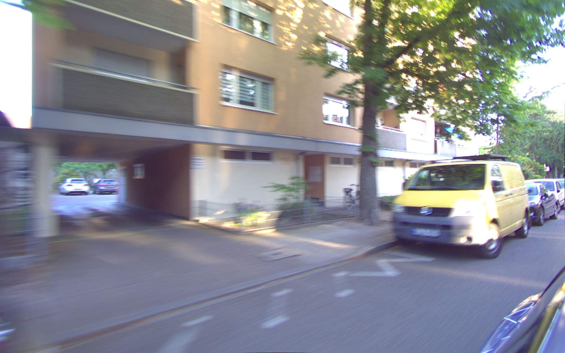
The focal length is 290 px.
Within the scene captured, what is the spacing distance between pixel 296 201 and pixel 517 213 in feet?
19.9

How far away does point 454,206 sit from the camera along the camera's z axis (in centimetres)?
558

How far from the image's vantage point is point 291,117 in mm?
12253

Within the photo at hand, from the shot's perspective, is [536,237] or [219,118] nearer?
[536,237]

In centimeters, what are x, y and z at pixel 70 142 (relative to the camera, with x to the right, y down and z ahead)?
(-681, -97, 954)

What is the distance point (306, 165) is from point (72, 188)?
22066 millimetres

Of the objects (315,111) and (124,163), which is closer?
(315,111)

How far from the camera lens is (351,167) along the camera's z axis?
14938 mm

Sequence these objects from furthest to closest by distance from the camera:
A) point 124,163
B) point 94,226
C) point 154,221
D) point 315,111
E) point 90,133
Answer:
point 124,163 → point 315,111 → point 154,221 → point 94,226 → point 90,133

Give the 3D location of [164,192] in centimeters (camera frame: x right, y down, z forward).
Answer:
(-458, 75, 1178)

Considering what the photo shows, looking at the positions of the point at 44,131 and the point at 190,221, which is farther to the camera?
the point at 190,221

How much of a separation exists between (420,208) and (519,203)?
9.26 feet

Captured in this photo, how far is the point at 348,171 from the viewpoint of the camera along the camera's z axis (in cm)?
1481

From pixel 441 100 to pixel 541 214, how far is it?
17.5ft

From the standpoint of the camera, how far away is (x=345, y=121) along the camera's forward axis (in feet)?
49.0

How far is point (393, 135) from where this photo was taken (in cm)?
1680

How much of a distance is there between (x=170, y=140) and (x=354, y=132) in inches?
364

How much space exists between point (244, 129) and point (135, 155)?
23.9ft

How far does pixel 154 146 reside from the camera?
11.0 meters

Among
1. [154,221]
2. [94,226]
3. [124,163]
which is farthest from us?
[124,163]

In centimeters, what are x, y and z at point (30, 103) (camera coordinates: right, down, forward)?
(-588, -159, 692)

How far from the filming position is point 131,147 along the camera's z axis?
1125 centimetres

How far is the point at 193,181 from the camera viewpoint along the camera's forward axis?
9.61 meters
